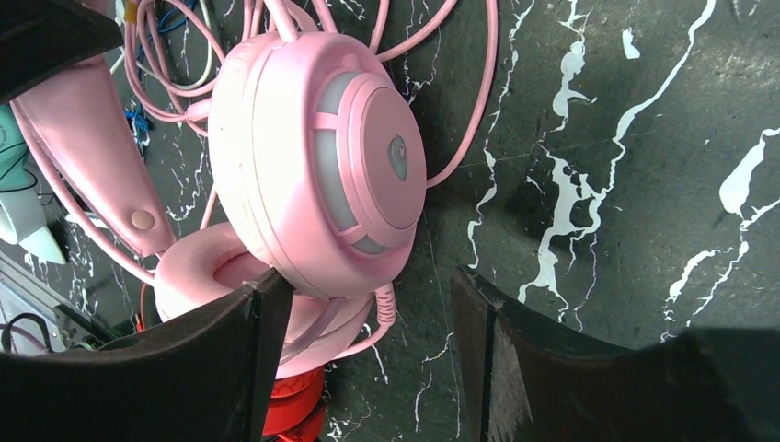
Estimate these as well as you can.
(1) How much reach is still needed along the approach axis to get level with the pink headphones? Tell me briefly.
Solution: 13 mm forward.
(2) Which way should I jog the tool to line it up with the pink headphones, left or right? Tell me briefly.
Solution: Left, that's it.
